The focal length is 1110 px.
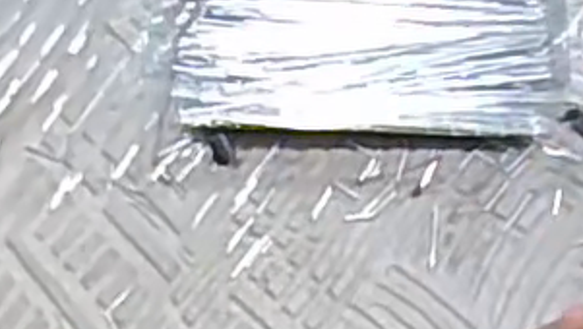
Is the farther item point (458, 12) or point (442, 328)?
point (458, 12)

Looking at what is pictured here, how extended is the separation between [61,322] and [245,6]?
0.436 feet

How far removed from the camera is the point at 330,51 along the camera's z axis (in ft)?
1.275

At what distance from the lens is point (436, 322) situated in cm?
32.5

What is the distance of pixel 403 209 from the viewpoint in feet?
1.144

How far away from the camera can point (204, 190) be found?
0.361 meters

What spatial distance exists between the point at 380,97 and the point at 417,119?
0.015m

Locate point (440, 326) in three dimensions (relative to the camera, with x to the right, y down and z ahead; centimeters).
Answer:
(4.4, 4.7, 32.4)

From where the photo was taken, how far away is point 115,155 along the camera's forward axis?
37.2cm

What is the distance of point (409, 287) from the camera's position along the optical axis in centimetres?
33.3

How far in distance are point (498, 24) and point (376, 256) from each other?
104 mm

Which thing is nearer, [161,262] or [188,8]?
[161,262]

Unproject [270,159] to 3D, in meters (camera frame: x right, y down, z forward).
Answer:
(-0.007, -0.002, 0.366)

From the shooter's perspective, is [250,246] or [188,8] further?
[188,8]

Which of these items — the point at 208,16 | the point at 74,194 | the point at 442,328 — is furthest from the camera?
the point at 208,16

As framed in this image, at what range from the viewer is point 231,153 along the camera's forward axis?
368mm

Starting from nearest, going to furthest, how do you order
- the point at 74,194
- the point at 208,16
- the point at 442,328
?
the point at 442,328 → the point at 74,194 → the point at 208,16

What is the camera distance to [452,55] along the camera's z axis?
0.384 meters

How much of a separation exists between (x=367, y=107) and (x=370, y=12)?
0.042 meters

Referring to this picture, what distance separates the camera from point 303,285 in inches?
13.25

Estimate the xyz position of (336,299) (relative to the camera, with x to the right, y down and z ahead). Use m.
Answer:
(0.013, 0.040, 0.333)

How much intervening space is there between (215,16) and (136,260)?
3.96 inches

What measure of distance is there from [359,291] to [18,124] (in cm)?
13.5
